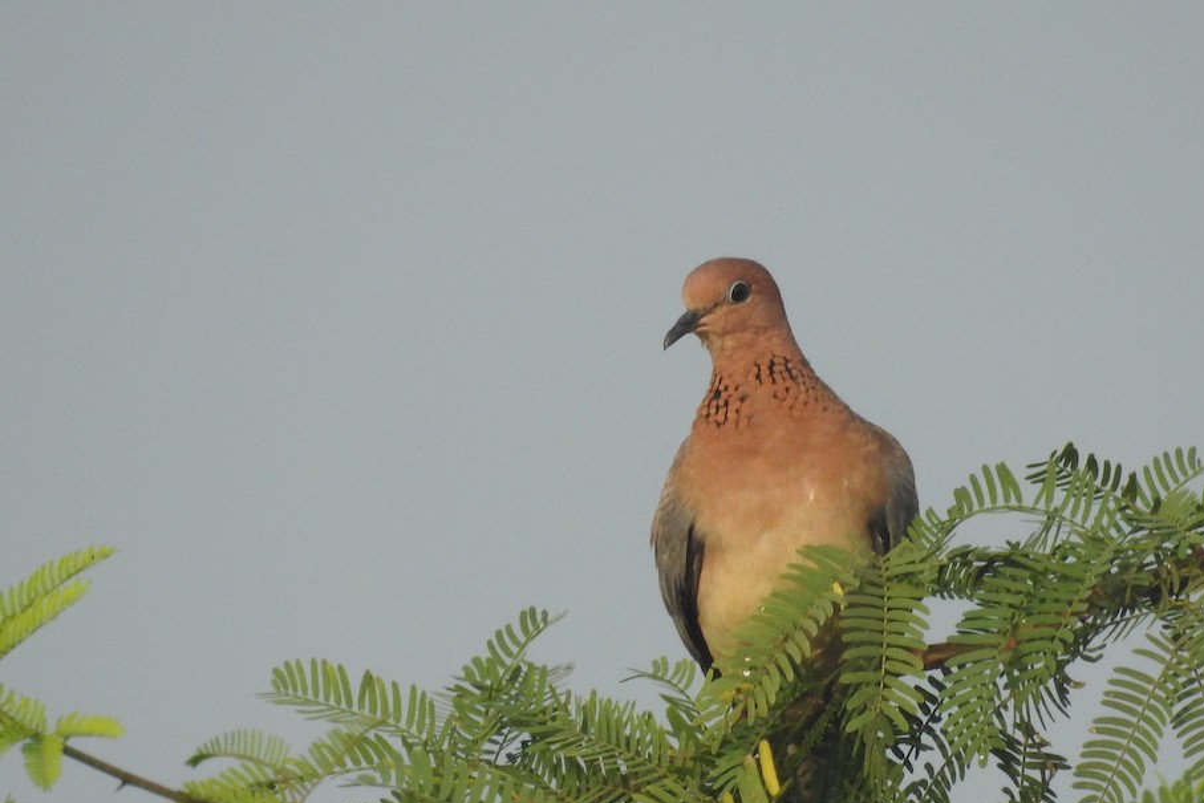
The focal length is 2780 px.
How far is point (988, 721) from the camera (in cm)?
66.2
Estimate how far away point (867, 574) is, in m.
0.69
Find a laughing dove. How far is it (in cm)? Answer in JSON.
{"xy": [763, 465], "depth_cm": 99.9}
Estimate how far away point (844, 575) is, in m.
0.70
